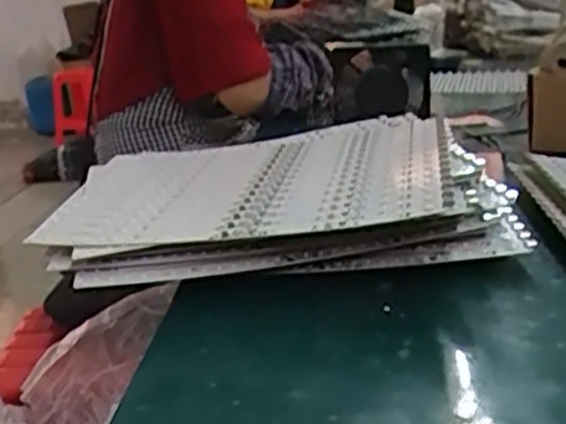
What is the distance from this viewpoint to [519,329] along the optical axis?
43.2 cm

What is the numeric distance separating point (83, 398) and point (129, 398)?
14.69 inches

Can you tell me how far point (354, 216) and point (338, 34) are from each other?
4.556ft

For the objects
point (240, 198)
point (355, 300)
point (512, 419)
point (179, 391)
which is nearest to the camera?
point (512, 419)

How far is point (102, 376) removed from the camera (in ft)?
2.397

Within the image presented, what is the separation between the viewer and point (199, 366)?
0.405 m

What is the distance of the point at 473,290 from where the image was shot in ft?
1.588

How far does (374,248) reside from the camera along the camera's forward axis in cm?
52.2

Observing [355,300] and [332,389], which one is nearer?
[332,389]

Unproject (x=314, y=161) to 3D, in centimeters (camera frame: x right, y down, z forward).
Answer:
(2.7, -4.3, 65.2)

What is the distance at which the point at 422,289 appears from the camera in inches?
19.34

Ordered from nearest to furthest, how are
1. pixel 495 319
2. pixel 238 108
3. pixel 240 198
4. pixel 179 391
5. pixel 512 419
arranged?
1. pixel 512 419
2. pixel 179 391
3. pixel 495 319
4. pixel 240 198
5. pixel 238 108

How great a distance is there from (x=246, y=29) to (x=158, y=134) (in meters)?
0.250

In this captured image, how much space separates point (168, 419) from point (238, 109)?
34.70 inches

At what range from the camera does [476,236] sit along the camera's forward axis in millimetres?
530

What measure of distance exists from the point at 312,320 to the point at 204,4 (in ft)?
2.736

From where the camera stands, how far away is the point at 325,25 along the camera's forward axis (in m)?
1.887

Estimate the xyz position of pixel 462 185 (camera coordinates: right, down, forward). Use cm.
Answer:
(12.3, -1.8, 52.2)

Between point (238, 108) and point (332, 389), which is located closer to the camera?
point (332, 389)

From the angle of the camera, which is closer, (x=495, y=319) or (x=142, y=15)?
(x=495, y=319)

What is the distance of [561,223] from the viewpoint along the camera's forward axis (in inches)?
22.28

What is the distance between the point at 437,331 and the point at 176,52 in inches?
33.89

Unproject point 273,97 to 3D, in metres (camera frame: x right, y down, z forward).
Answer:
(-0.015, -0.180, 1.194)
